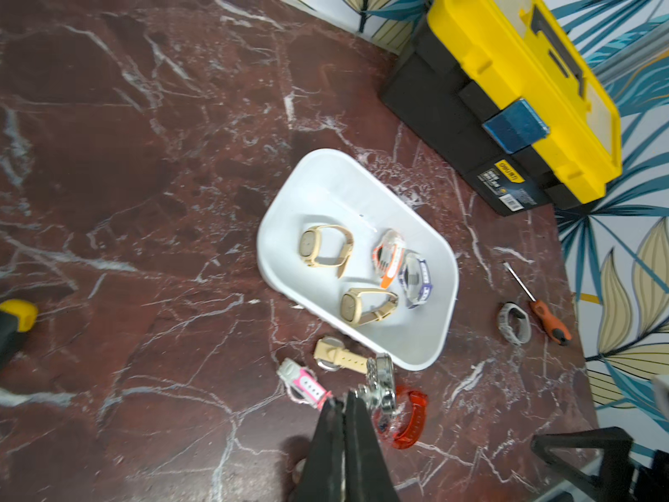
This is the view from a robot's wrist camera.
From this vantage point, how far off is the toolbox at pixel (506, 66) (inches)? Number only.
13.2
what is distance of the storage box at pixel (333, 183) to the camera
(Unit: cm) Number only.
35.1
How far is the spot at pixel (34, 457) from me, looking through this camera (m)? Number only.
0.216
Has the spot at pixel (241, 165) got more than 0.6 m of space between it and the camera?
no
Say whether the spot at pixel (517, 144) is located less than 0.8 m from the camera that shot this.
yes
